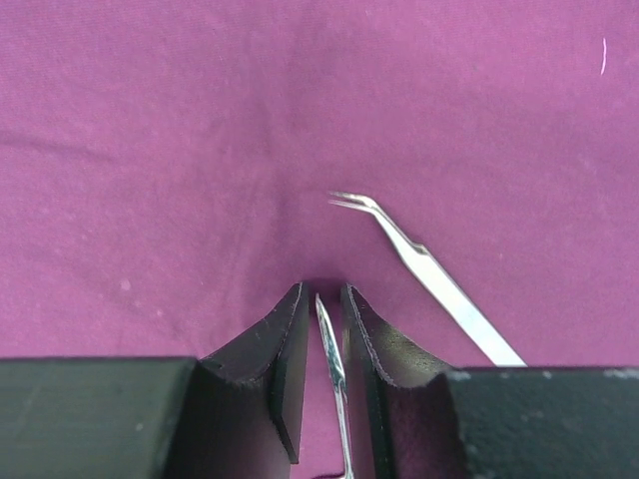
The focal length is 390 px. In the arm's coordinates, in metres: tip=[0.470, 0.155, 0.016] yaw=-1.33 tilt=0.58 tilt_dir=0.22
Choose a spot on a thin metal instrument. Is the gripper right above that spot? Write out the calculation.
Thin metal instrument: pixel (335, 368)
Going straight down, the gripper lands at: (323, 292)
Offset right in the image ≈ 0.005 m
Offset up in the image ≈ -0.036 m
Image right, in the arm's axes = (cos(yaw), sin(yaw)) = (cos(-1.33), sin(-1.33)) = (0.238, -0.971)
Image up, in the arm's axes = (-sin(yaw), cos(yaw)) = (0.971, 0.238)
Move = offset right · image right + offset up · image up = 0.005 · (0.238, -0.971) + (-0.036) · (0.971, 0.238) = (-0.034, -0.013) m
Target = tip + move = (0.470, 0.155) + (-0.034, -0.013) = (0.436, 0.142) m
Length of the move = √((-0.034)² + (-0.013)²) = 0.036 m
Lined up (within 0.02 m)? 0.036 ≥ 0.02, so no
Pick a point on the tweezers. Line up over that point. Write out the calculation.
Tweezers: pixel (415, 254)
Going straight down, the gripper lands at: (323, 292)
Offset right in the image ≈ 0.033 m
Offset up in the image ≈ 0.016 m
Image right, in the arm's axes = (cos(yaw), sin(yaw)) = (cos(-1.33), sin(-1.33)) = (0.238, -0.971)
Image up, in the arm's axes = (-sin(yaw), cos(yaw)) = (0.971, 0.238)
Move = offset right · image right + offset up · image up = 0.033 · (0.238, -0.971) + 0.016 · (0.971, 0.238) = (0.023, -0.028) m
Target = tip + move = (0.470, 0.155) + (0.023, -0.028) = (0.493, 0.127) m
Length of the move = √(0.023² + (-0.028)²) = 0.036 m
Already lined up (within 0.02 m)? 0.036 ≥ 0.02, so no
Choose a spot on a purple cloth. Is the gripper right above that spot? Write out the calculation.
Purple cloth: pixel (178, 135)
Going straight down, the gripper lands at: (323, 292)
Offset right in the image ≈ -0.049 m
Offset up in the image ≈ 0.057 m
Image right, in the arm's axes = (cos(yaw), sin(yaw)) = (cos(-1.33), sin(-1.33)) = (0.238, -0.971)
Image up, in the arm's axes = (-sin(yaw), cos(yaw)) = (0.971, 0.238)
Move = offset right · image right + offset up · image up = -0.049 · (0.238, -0.971) + 0.057 · (0.971, 0.238) = (0.044, 0.061) m
Target = tip + move = (0.470, 0.155) + (0.044, 0.061) = (0.514, 0.216) m
Length of the move = √(0.044² + 0.061²) = 0.075 m
Lined up (within 0.02 m)? 0.075 ≥ 0.02, so no
